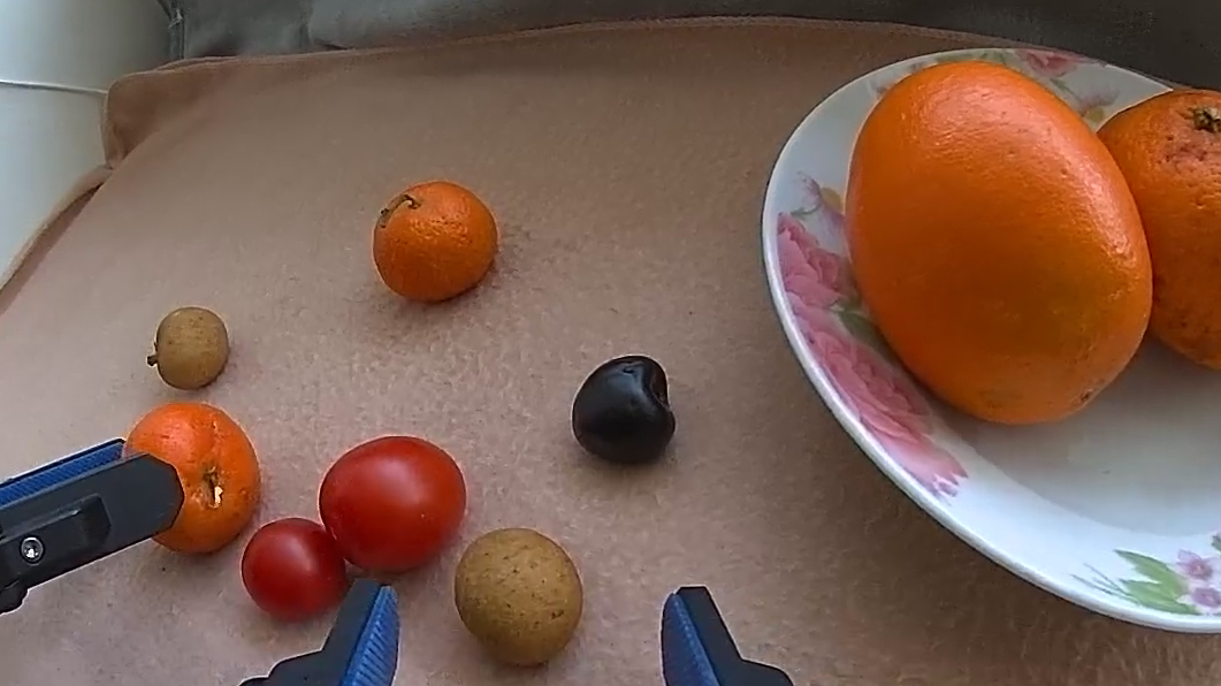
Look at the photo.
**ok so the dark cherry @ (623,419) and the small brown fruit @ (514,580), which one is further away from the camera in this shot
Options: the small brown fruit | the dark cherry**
the dark cherry

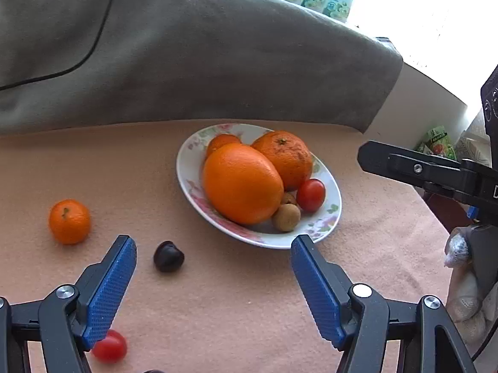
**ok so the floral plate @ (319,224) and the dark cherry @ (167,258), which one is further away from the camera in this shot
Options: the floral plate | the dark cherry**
the floral plate

